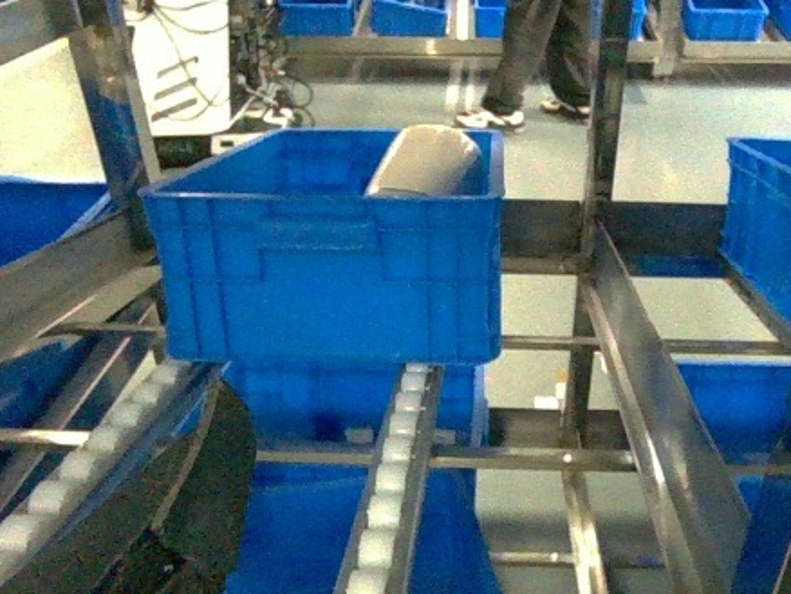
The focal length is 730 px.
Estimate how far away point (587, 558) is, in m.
1.003
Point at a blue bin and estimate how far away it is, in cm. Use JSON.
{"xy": [288, 266], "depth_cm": 64.9}
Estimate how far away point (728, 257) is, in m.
1.001
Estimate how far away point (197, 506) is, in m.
0.086
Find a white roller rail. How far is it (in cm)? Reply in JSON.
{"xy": [22, 533], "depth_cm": 46.4}
